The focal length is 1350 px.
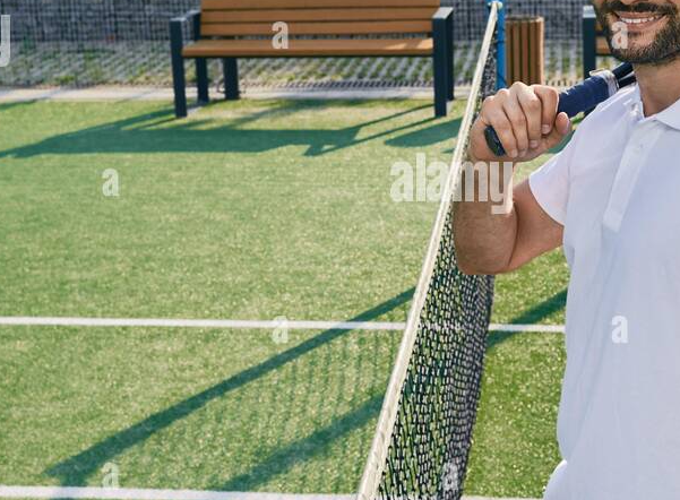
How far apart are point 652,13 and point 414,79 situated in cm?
1131

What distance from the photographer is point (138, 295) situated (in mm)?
7902

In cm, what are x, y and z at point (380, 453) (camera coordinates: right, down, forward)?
(9, 47, 313)

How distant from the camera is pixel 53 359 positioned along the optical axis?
7.08m

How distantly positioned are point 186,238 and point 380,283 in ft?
5.30

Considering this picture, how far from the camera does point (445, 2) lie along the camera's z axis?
15.5 metres

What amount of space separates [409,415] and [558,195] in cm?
131

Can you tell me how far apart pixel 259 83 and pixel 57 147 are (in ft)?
9.83

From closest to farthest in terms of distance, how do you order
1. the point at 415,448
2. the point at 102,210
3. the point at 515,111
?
the point at 515,111 < the point at 415,448 < the point at 102,210

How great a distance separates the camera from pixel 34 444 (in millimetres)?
6177

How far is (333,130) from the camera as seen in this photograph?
11.7m

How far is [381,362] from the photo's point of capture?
684 cm

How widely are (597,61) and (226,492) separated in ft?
28.4

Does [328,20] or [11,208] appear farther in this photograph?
[328,20]

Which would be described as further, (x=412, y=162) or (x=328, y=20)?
(x=328, y=20)

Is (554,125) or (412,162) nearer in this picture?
(554,125)

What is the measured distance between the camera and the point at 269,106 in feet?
41.7

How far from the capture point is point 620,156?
2722 mm

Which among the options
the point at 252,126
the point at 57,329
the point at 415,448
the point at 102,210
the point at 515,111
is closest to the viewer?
the point at 515,111

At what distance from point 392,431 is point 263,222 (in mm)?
5880

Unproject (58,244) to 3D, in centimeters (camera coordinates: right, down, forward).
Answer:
(-181, -3, 893)

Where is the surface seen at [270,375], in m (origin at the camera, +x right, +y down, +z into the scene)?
(-0.34, 0.62, 6.74)

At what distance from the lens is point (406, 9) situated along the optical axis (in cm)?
1258
